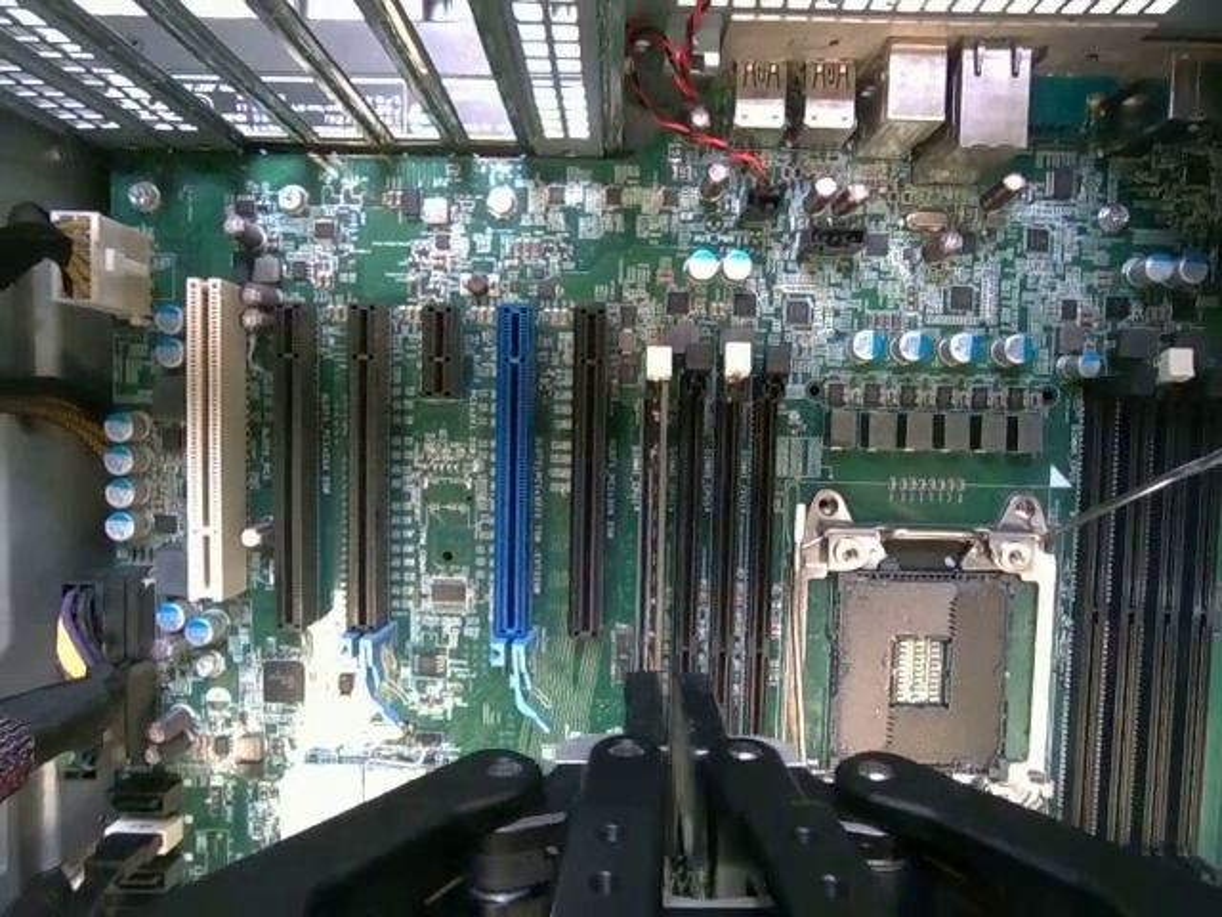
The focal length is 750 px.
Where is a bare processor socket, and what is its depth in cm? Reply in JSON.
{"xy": [925, 660], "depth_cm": 21.2}
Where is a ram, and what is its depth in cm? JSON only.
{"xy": [674, 703], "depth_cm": 13.4}
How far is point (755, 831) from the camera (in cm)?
8.5
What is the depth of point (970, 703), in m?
0.213
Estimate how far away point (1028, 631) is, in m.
0.213
